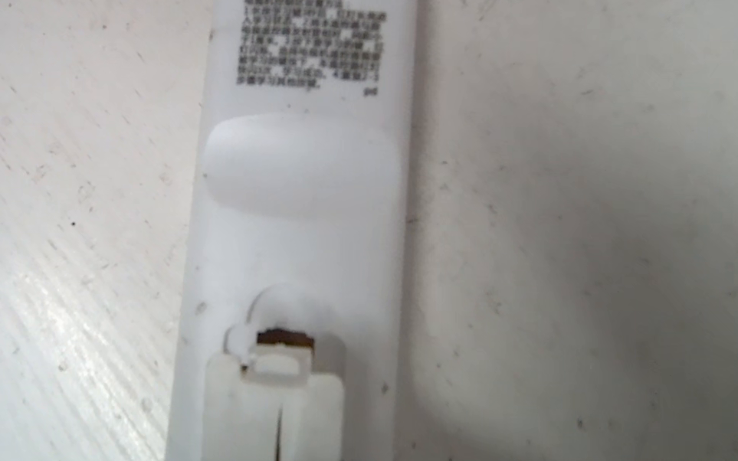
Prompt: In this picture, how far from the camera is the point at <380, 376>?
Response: 11.0 centimeters

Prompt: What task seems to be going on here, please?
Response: It seems to involve opening or closing the battery cover on the back of a remote control.

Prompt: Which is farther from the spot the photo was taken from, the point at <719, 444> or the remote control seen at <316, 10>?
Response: The point at <719, 444>

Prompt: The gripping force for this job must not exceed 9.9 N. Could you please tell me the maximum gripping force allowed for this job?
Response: The maximum gripping force allowed is 9.9 N.

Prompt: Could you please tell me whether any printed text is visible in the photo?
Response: Yes, there is dark printed text near the top.

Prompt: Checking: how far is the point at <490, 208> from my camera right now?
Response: 13.3 centimeters

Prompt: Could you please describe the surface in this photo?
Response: A whitish surface with small dark specks.

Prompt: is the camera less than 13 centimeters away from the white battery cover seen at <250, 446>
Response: Yes

